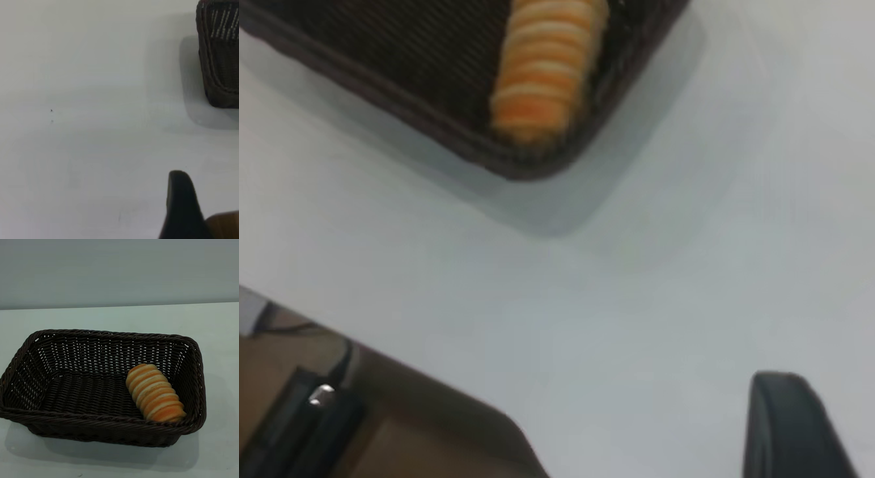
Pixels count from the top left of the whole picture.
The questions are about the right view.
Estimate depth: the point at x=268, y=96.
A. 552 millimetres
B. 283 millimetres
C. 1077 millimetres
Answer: A
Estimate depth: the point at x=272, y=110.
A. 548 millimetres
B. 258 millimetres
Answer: A
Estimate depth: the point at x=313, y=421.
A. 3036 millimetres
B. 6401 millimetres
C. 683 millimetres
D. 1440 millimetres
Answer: D
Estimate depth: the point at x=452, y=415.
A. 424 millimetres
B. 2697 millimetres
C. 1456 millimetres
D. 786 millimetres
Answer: C
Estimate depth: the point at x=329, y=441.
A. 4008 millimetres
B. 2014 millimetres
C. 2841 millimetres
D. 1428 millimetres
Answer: D
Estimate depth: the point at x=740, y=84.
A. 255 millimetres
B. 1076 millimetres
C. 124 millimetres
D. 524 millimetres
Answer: D
